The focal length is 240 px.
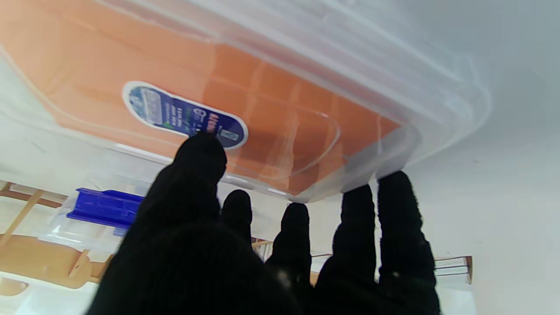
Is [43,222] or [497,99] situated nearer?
[497,99]

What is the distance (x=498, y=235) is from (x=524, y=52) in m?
0.204

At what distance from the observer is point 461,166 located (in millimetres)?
125

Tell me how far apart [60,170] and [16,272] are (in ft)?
1.030

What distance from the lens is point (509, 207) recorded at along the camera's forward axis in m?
0.158

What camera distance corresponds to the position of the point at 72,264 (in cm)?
42.6

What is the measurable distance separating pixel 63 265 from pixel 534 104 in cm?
62.4

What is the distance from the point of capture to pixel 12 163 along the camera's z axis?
25.0 cm

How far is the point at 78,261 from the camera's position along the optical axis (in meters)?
0.432

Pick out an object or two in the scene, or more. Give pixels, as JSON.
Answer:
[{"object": "oval blue label", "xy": [184, 116]}]

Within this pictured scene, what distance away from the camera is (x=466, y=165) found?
0.403 feet

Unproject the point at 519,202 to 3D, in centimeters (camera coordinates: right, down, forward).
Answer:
(15.3, 3.1, 15.0)

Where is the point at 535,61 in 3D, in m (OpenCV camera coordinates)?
(0.078, -0.029, 0.071)

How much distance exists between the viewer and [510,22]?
0.208 feet

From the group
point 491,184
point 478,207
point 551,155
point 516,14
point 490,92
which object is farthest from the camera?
point 478,207

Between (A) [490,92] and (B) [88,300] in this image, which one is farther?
(B) [88,300]

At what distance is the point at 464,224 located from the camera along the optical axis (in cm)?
19.4
